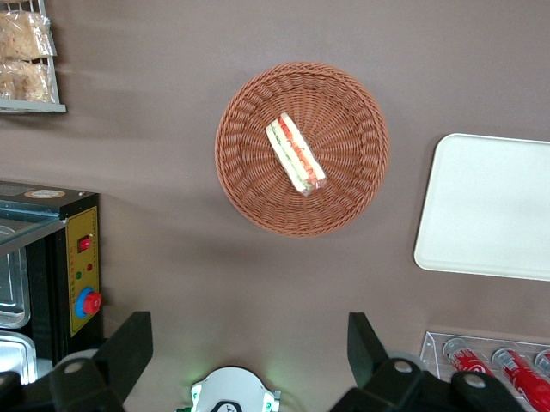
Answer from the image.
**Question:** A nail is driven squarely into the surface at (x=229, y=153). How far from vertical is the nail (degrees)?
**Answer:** 54

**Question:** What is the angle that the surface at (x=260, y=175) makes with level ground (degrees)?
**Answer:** 3

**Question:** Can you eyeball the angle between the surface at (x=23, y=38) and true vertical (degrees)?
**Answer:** 88

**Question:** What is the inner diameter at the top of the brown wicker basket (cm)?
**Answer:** 27.8

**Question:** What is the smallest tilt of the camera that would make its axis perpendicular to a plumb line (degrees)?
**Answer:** 76

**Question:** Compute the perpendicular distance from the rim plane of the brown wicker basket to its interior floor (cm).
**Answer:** 4.4

